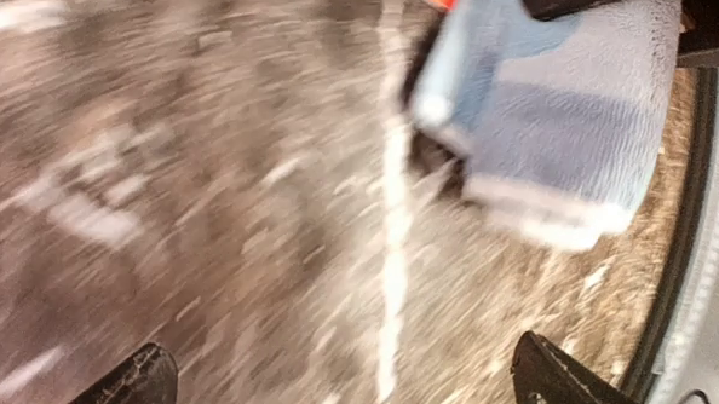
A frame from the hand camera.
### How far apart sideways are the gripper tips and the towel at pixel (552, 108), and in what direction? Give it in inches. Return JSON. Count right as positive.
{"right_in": 2.5}

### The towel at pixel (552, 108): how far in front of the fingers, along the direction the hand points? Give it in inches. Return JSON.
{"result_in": 1.8}

